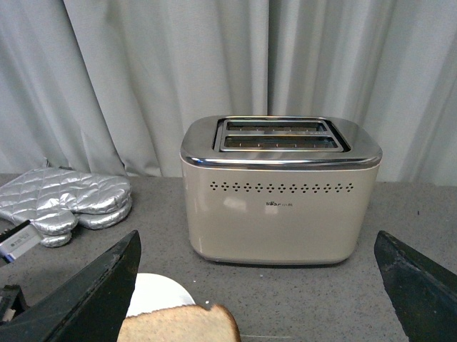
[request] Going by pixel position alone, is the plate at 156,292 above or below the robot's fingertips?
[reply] Below.
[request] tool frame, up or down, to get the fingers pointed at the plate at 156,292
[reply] Down.
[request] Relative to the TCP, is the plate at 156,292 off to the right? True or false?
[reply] False.
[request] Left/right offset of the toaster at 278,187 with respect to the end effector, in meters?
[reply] 0.050m to the right.
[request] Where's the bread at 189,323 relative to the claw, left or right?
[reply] Left.
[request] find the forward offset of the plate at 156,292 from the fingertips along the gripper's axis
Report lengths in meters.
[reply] Roughly 0.165m.
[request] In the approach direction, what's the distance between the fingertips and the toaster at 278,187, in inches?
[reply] Roughly 8.1in.
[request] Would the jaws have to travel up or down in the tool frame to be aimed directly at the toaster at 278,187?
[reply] Down.
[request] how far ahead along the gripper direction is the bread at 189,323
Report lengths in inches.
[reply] Roughly 4.4in.
